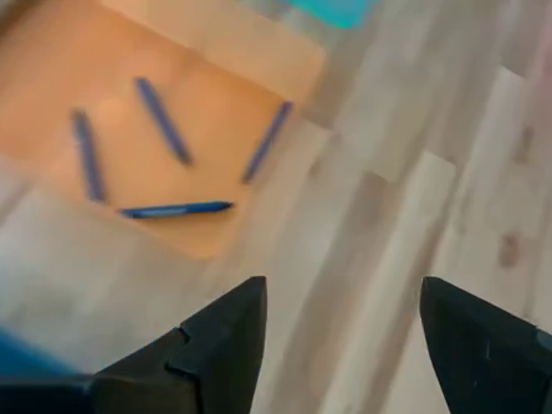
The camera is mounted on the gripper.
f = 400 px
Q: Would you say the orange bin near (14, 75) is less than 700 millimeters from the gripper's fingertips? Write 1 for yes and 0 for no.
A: 1
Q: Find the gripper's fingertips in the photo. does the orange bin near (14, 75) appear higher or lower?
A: higher
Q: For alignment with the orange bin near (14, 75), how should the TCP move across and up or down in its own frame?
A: 253 millimeters to the left; 61 millimeters up
